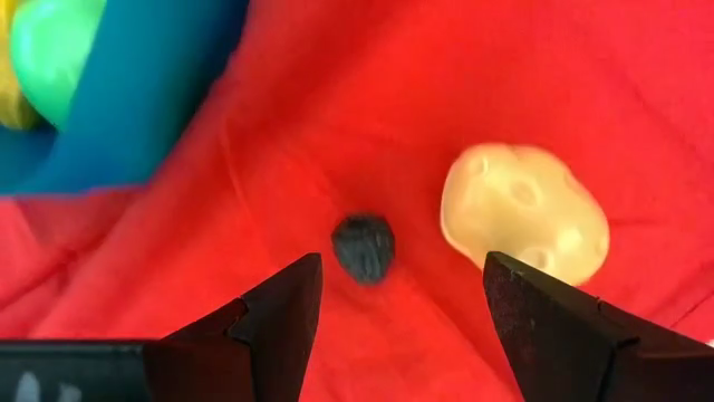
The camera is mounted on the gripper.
Say the depth of the tan potato at pixel (524, 212).
approximately 115 millimeters
i need the depth for the small dark berry at pixel (365, 246)
approximately 138 millimeters
Between the tan potato at pixel (524, 212) and the small dark berry at pixel (365, 246), how far is it?
approximately 57 millimeters
How far is point (171, 247) from where the picture was taken?
approximately 149 millimeters
What distance separates point (501, 184) from the camera?
approximately 117 millimeters
